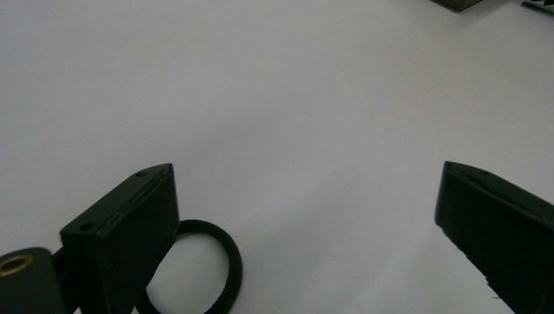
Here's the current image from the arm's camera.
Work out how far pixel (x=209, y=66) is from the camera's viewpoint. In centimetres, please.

It's 20.8 centimetres away.

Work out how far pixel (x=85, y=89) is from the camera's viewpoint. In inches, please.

7.2 inches, roughly.

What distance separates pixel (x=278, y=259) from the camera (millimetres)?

The camera is 128 millimetres from pixel (x=278, y=259).

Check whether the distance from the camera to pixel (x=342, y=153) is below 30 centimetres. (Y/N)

Y.

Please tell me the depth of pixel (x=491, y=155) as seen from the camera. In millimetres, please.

Somewhere near 178 millimetres.

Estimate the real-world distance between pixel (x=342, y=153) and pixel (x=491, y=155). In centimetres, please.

Around 9.8 centimetres, point to point.

